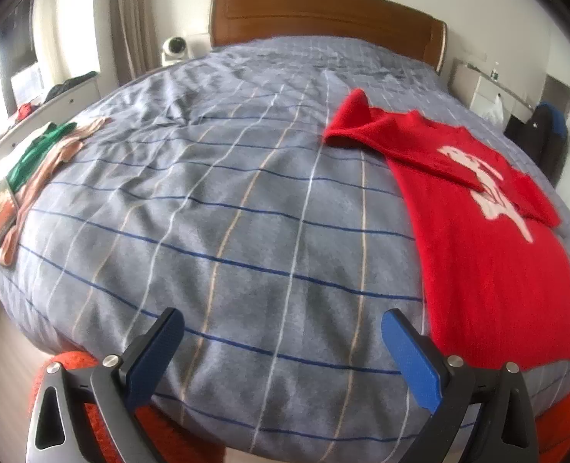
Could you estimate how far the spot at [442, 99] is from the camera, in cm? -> 71.2
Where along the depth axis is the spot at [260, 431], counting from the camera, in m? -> 0.103
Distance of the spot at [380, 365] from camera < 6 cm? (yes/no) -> No.
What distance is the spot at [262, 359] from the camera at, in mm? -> 123
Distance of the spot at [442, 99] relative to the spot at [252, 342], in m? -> 1.086
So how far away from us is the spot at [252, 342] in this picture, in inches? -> 5.0
